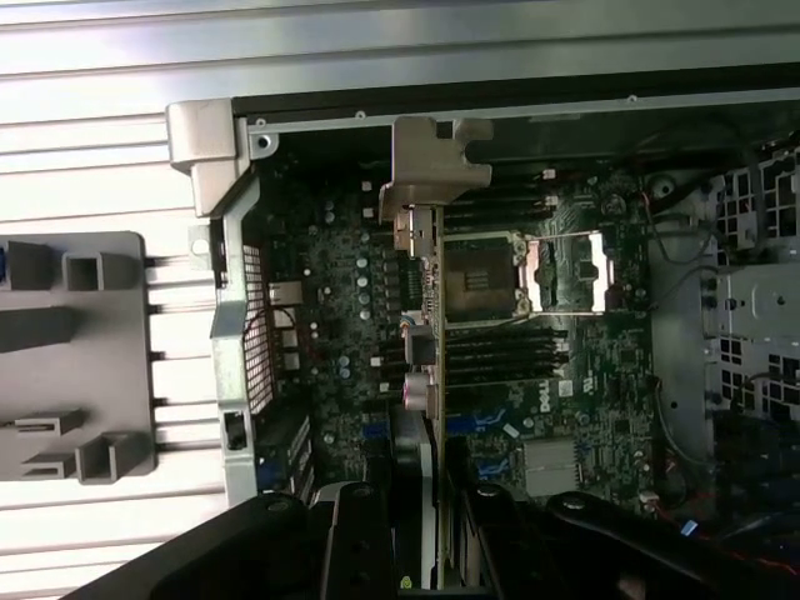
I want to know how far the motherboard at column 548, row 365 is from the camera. 15.7 in
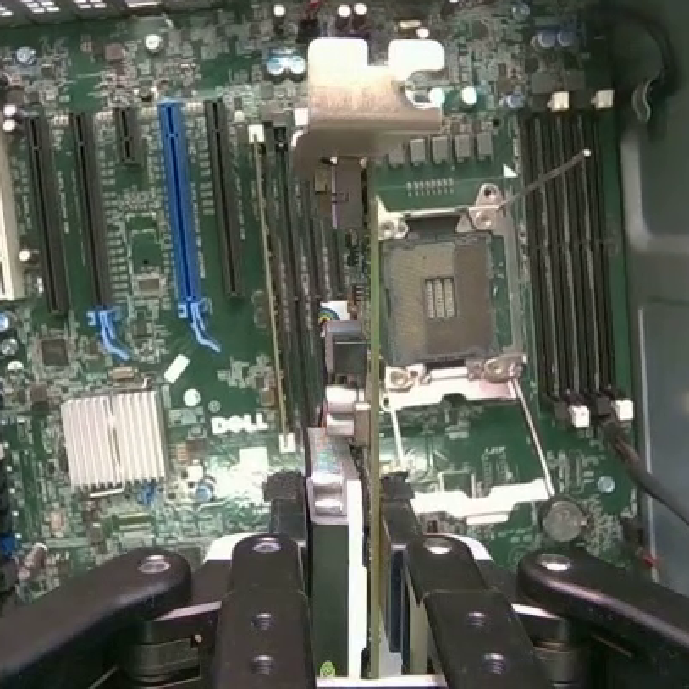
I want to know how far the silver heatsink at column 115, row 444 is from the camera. 12.1 in
